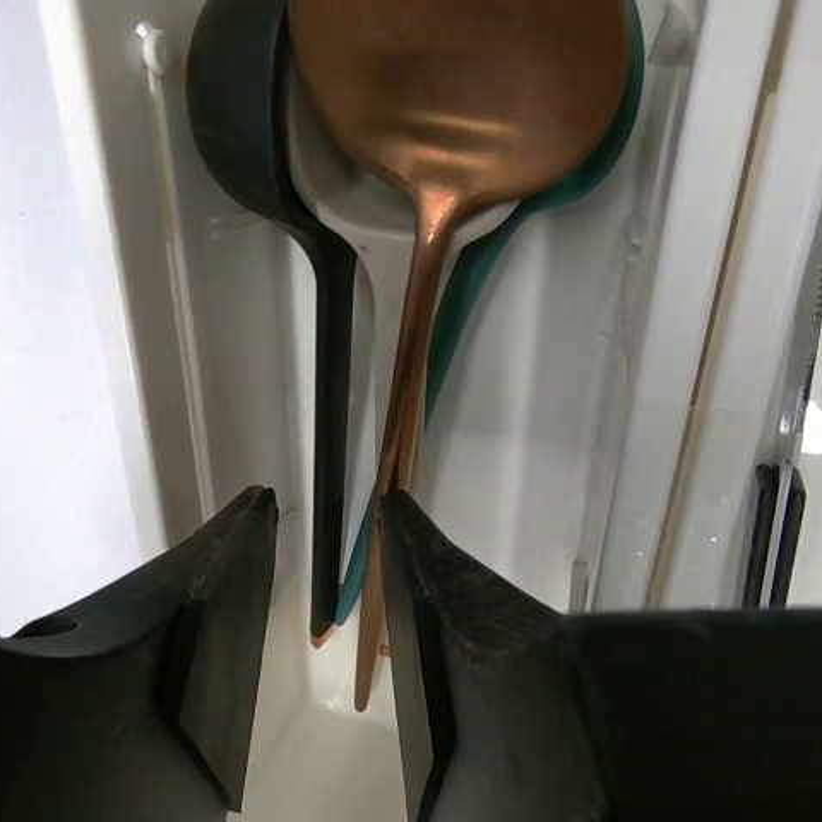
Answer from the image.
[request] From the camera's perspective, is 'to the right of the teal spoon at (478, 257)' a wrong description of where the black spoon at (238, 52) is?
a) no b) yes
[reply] b) yes
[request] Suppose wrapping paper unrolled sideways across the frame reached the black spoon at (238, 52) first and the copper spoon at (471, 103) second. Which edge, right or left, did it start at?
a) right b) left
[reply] b) left
